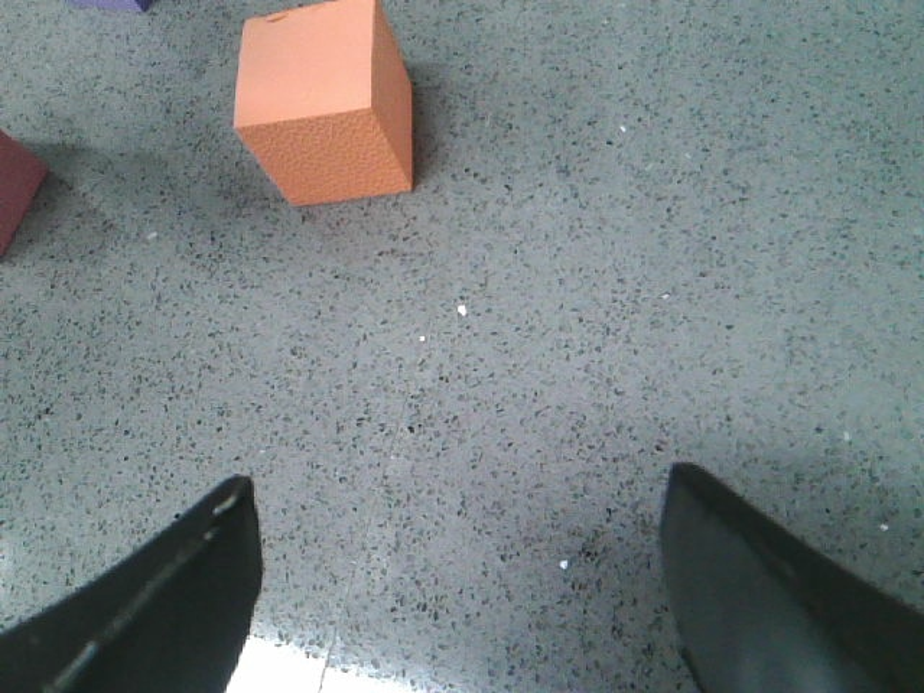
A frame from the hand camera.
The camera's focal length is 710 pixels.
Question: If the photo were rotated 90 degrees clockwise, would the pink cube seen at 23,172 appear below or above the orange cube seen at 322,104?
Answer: Above.

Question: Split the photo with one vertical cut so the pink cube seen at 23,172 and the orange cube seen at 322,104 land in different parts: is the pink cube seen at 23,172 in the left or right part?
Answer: Left.

